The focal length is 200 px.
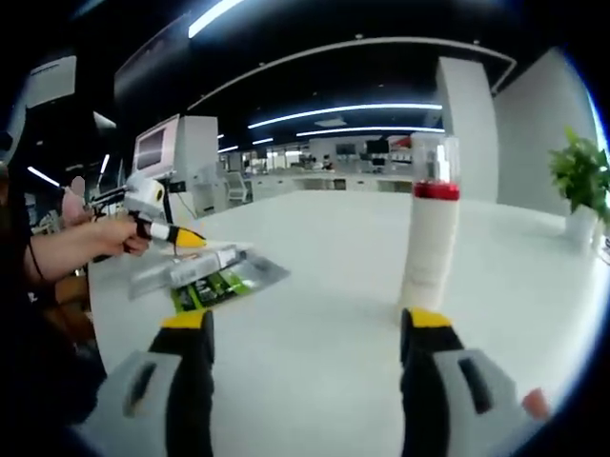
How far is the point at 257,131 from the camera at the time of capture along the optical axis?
4778 millimetres

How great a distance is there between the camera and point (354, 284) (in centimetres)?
23.9

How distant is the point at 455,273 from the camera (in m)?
0.224

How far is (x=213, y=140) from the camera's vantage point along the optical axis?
397.0 centimetres

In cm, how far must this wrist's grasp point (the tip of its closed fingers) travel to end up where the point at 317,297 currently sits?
9.1

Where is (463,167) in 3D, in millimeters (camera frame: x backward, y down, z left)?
(-1933, -787, -2119)

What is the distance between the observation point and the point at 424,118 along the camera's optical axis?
3.626 meters

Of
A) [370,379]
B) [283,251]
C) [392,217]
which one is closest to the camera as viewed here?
[370,379]

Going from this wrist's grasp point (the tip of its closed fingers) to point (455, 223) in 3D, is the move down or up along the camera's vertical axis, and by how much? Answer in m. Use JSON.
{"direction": "up", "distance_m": 0.058}

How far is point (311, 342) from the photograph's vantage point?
14.6cm

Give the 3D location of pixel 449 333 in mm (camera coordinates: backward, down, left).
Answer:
(-63, 49, -67)

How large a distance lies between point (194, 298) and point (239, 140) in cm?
553.4

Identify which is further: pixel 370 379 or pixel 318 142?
pixel 318 142

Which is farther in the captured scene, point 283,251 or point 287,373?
point 283,251

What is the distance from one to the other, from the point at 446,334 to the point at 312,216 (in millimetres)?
532

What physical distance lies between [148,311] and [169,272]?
0.208 ft

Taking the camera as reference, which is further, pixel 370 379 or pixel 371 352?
pixel 371 352

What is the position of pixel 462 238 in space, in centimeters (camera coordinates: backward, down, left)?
(-36.9, 2.9, -38.2)

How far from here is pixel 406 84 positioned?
2661 mm

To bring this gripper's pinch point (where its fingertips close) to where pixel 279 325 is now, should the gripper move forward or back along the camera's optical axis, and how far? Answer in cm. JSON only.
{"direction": "forward", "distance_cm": 4.3}

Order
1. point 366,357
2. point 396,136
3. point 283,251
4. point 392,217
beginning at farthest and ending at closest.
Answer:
point 396,136 → point 392,217 → point 283,251 → point 366,357

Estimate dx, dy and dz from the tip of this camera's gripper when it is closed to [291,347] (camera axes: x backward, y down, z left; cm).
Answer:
(-1.3, 4.4, 2.2)

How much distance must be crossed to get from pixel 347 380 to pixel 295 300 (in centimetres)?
11.6

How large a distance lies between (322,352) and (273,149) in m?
5.228

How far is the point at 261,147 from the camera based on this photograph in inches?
192.31

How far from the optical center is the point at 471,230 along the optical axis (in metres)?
0.418

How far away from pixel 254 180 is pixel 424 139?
10.461 ft
